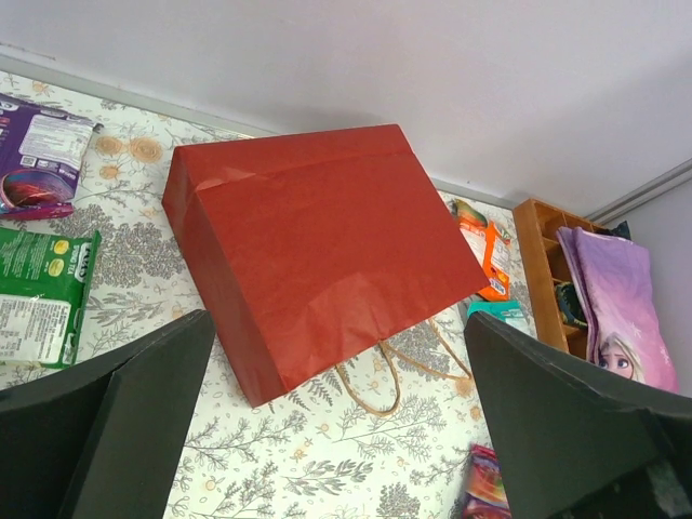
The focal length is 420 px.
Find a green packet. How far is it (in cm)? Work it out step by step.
Pixel: (47, 269)
Edge pixels: (45, 365), (50, 235)
Span in the image = sqrt((50 - 45)^2 + (365 - 235)^2) = 130 px
Real span ≈ 12.9 cm
Distance = focal length * real span / span in the image = 420 * 12.9 / 130 = 41.7 cm
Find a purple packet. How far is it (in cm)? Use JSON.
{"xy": [44, 141], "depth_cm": 44.7}
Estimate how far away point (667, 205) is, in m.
0.838
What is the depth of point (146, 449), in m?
0.101
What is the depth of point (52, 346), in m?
0.382
